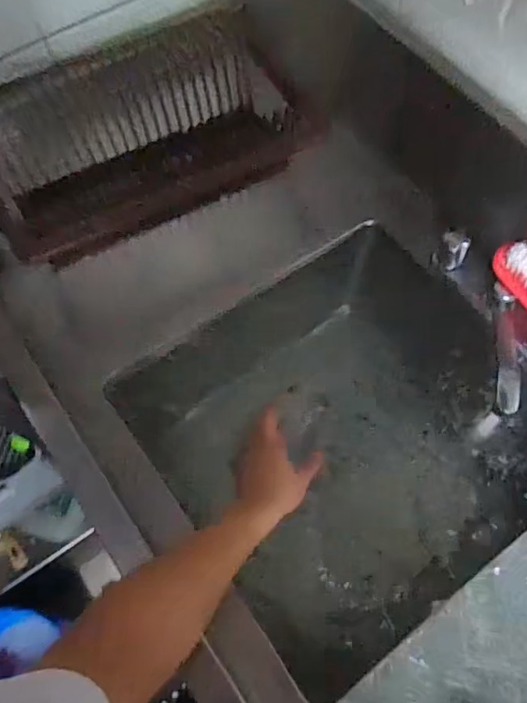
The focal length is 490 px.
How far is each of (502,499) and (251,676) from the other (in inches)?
15.18

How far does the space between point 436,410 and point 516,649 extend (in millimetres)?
318

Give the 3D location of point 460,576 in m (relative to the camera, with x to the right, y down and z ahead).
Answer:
(0.253, 0.290, 0.580)

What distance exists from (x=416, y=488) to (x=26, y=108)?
2.665 ft

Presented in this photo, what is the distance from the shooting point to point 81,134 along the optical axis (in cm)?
84.6

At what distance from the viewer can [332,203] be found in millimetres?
880

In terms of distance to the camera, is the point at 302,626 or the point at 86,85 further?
the point at 86,85

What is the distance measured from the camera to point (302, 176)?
874mm

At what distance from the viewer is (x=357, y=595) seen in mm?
573

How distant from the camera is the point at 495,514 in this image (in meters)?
0.604

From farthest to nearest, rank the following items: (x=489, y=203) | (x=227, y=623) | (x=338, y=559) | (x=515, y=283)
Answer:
(x=489, y=203)
(x=515, y=283)
(x=338, y=559)
(x=227, y=623)

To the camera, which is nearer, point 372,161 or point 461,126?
point 461,126

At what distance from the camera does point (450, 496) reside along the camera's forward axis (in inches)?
24.44

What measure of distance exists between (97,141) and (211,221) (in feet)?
0.697

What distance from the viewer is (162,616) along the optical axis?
44.3cm

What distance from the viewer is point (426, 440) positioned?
64.7cm

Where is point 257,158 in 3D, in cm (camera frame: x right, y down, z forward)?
(-0.7, -32.3, 87.9)

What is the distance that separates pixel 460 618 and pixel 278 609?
0.764 feet

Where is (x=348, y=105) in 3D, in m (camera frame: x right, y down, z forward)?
(0.142, -0.393, 0.835)

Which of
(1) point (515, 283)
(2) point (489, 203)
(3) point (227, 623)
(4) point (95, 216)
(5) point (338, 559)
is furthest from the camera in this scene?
(4) point (95, 216)

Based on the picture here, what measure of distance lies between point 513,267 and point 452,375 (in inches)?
6.49

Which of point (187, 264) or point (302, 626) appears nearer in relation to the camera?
point (302, 626)

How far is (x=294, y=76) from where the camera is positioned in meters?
0.853
